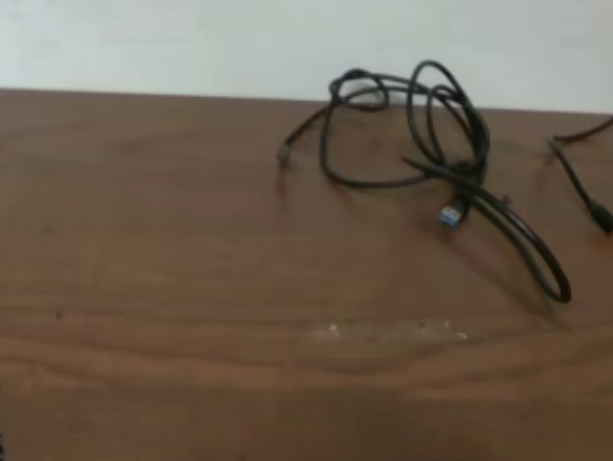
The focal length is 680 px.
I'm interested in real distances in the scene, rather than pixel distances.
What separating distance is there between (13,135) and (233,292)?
265 millimetres

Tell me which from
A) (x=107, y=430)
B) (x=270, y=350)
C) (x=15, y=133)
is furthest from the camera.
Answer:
(x=15, y=133)

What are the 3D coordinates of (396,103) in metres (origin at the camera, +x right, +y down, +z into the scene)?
(0.082, -0.115, 0.612)

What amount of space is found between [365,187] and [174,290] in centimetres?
16.7

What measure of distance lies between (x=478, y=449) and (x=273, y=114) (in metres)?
0.364

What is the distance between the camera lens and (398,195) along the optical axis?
0.480 meters

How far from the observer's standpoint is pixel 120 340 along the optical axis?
1.153ft

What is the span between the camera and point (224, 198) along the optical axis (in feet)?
1.537

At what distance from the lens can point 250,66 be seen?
595 mm

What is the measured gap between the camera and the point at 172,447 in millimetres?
297

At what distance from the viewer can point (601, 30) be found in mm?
576

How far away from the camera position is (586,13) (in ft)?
1.864

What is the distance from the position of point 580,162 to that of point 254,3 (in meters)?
0.297

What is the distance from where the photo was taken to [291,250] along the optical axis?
421 millimetres

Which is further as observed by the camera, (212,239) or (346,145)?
(346,145)

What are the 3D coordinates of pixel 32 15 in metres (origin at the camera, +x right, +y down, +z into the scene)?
(-0.232, -0.182, 0.570)

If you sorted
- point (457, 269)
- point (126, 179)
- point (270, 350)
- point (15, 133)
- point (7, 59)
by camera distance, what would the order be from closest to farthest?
point (270, 350) < point (457, 269) < point (126, 179) < point (15, 133) < point (7, 59)

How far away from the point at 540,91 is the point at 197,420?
448 millimetres

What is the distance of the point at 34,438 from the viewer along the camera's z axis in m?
0.300

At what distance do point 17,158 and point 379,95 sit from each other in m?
0.307

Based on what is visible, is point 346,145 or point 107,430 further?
point 346,145

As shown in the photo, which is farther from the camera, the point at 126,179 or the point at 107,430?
the point at 126,179

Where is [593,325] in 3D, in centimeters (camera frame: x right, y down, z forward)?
(15.8, 5.2, 37.2)
